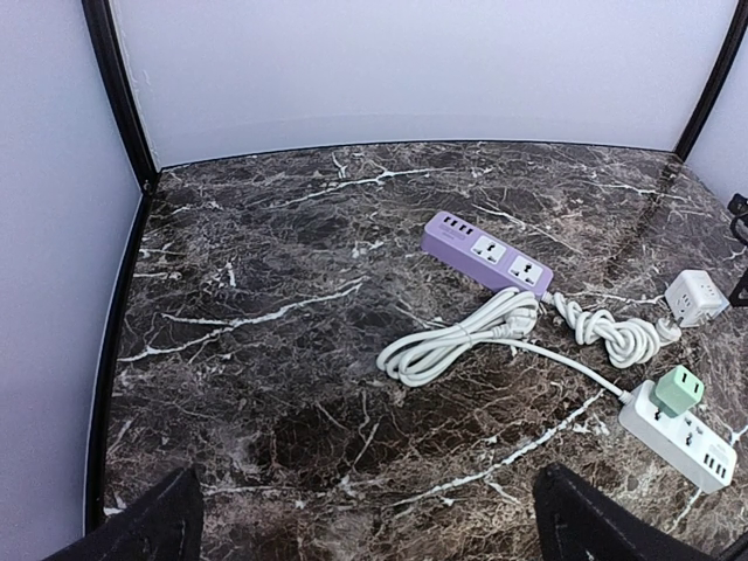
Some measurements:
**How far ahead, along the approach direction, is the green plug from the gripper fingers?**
16.1 centimeters

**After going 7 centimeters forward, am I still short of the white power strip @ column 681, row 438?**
yes

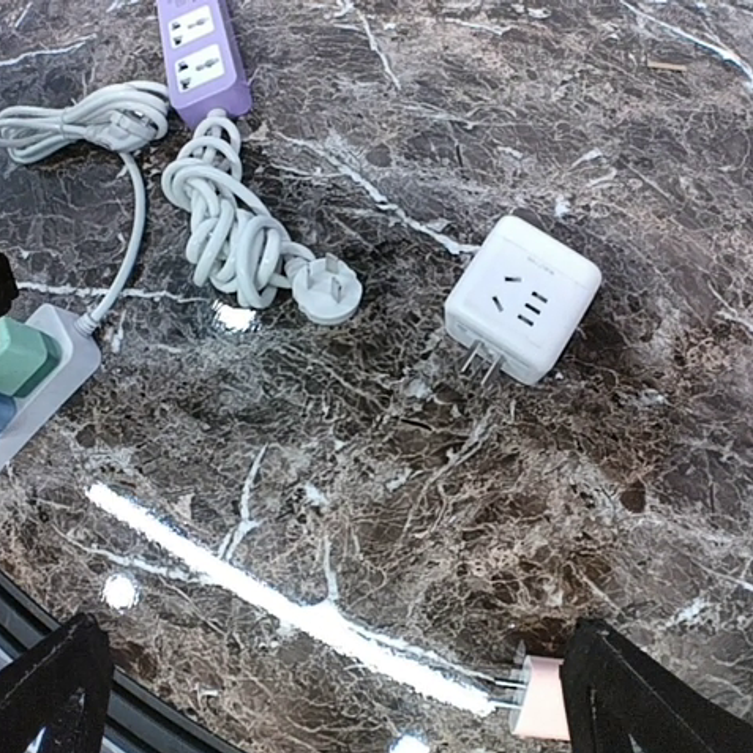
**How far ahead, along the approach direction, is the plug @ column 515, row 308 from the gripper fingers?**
15.8 centimeters

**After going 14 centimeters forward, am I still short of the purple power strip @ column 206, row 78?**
yes

